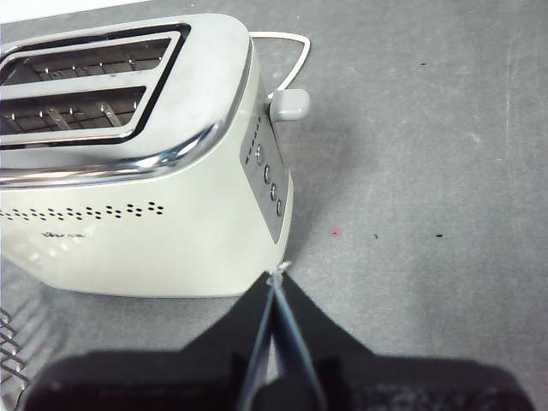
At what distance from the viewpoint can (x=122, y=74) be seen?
0.819 ft

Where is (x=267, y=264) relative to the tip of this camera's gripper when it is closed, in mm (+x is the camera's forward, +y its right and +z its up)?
(184, -11, -24)

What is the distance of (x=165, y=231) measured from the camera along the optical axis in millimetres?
245

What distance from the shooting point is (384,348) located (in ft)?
0.97

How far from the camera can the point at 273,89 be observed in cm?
51.3

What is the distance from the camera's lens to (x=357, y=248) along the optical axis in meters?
0.35

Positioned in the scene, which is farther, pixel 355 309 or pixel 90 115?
pixel 355 309

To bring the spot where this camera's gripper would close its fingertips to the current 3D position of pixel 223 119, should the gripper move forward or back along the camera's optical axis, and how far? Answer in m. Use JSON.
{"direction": "forward", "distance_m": 0.081}

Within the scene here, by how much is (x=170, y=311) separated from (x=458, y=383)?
0.33 m

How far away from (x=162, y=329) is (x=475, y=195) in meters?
0.31

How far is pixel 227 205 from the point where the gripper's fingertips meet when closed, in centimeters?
11.8

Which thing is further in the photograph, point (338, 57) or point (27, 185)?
point (338, 57)

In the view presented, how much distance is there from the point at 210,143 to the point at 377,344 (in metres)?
0.20

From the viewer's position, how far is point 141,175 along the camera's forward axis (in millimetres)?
204

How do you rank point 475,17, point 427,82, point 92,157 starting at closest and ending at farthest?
point 92,157 → point 427,82 → point 475,17

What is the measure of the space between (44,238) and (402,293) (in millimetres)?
274

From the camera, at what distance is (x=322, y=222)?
373 mm

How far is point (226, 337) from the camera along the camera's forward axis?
0.09 m

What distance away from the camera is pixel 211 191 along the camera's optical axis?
8.90 inches

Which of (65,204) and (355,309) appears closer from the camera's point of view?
(65,204)

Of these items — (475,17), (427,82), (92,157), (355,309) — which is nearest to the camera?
(92,157)

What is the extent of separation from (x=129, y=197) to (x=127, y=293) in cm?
16.4

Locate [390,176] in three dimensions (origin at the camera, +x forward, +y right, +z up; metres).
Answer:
(0.389, 0.110, 0.028)

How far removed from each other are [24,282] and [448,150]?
45.9 centimetres

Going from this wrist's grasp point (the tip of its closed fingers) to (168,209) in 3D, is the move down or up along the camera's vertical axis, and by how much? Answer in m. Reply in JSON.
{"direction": "up", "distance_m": 0.023}

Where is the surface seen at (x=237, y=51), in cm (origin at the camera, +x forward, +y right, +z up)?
(24.8, -2.8, 9.8)

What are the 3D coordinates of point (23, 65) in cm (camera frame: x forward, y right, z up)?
(30.2, -20.1, 10.9)
